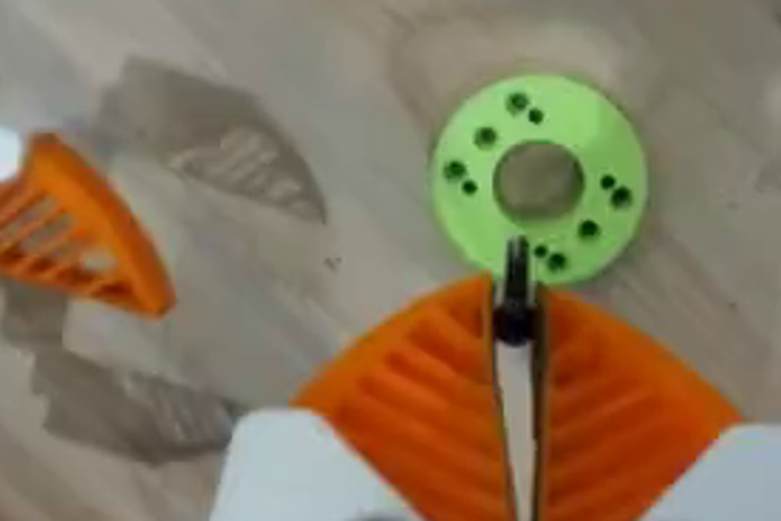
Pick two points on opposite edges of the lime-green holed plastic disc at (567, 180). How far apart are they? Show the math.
Physical span ≈ 8.9 cm
Edges: (433, 158), (645, 193)
Apparent span = √((645 − 433)² + (193 − 158)²) = 215 px
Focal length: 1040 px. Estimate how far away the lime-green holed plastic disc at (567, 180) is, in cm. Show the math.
Depth = focal length × physical span / apparent span = 1040 × 8.9 / 215 = 43.1 cm
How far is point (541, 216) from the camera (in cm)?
43.9
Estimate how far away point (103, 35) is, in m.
0.43
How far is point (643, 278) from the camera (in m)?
0.45
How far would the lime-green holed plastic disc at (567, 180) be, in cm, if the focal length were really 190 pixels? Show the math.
Depth = focal length × physical span / apparent span = 190 × 8.9 / 215 = 7.9 cm
